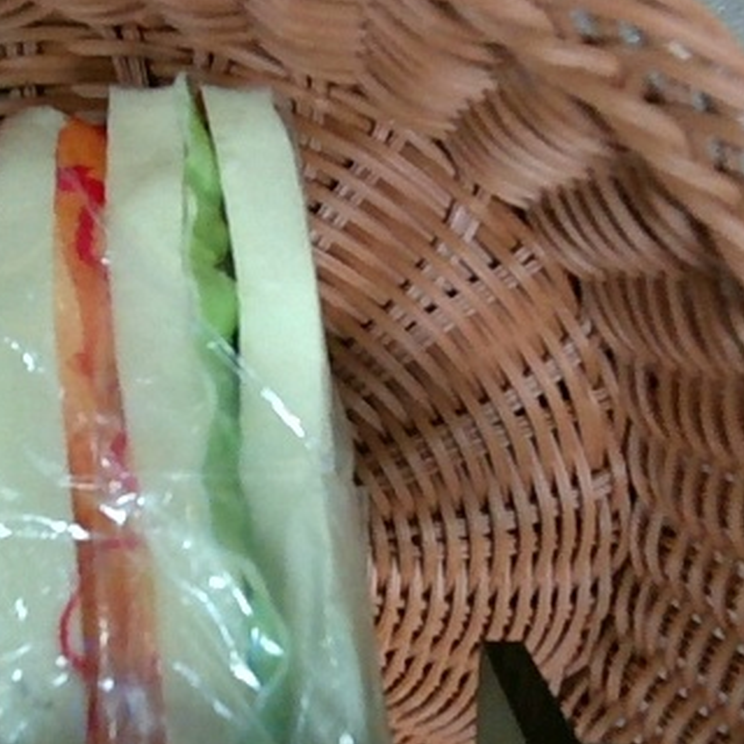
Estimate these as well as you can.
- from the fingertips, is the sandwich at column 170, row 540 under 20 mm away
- no
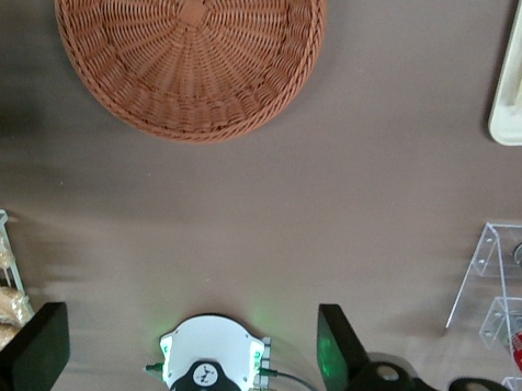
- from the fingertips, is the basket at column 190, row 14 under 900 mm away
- yes
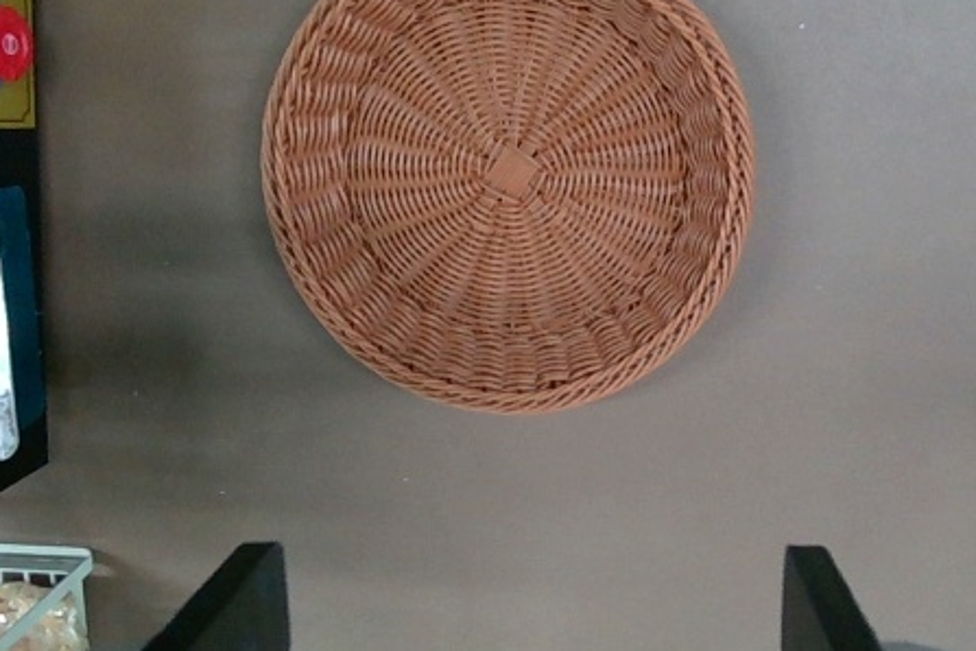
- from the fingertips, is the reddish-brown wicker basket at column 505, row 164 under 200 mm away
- no
